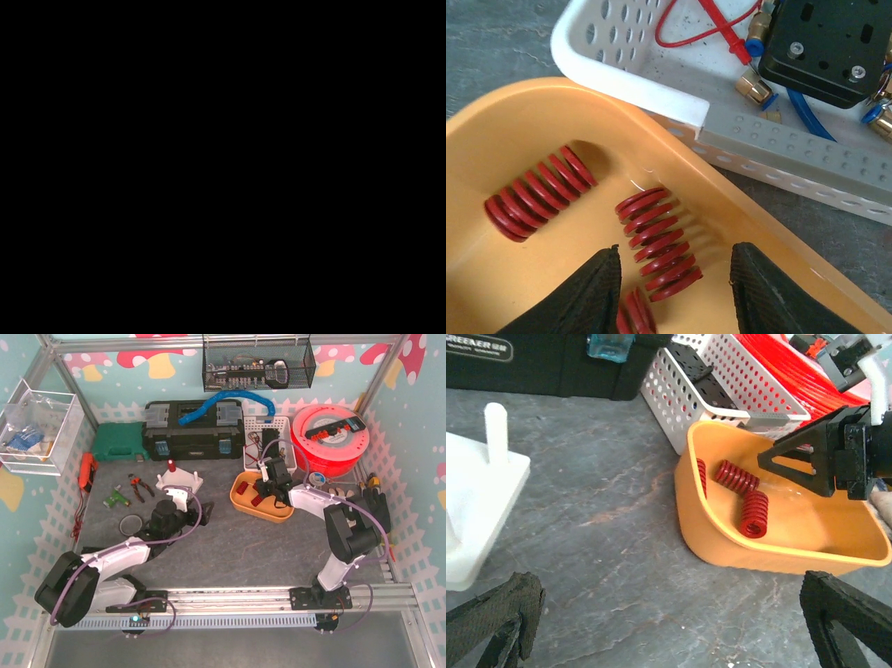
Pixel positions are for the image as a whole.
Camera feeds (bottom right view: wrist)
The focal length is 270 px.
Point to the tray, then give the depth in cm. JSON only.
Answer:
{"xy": [739, 550], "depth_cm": 23.6}

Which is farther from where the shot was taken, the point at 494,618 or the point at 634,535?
the point at 634,535

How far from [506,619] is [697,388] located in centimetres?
42.1

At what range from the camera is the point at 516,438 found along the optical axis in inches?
10.74

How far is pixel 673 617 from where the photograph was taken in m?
0.22

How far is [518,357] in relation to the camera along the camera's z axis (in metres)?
0.27

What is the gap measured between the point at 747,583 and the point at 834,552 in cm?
14.7

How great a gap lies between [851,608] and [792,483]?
358 mm

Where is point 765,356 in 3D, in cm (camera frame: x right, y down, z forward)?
(15.5, -24.7, 44.9)

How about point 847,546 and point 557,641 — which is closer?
point 557,641

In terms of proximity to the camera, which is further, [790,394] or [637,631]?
[790,394]

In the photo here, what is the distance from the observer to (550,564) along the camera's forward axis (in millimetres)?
211

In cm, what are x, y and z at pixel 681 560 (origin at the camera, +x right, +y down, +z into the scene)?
(0.7, 5.3, 26.1)

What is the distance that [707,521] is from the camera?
0.24 metres

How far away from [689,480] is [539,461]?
148 mm

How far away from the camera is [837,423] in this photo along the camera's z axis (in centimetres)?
21.8

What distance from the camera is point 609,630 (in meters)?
0.20

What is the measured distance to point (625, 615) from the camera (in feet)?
0.69
